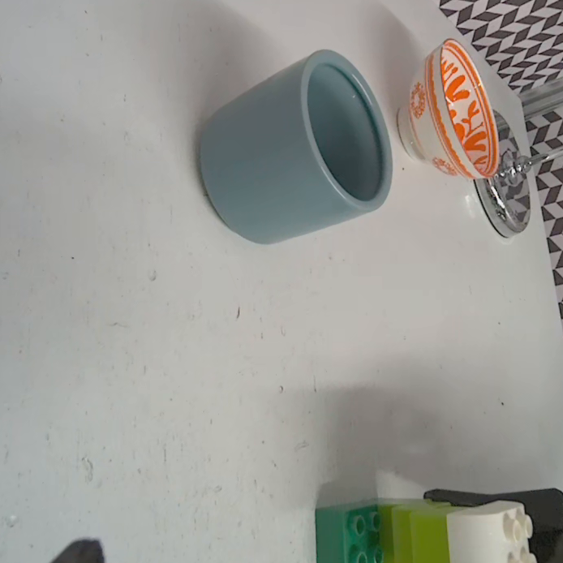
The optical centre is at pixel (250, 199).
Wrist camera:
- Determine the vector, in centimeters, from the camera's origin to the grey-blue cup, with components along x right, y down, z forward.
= [-0.3, -4.0, 24.4]
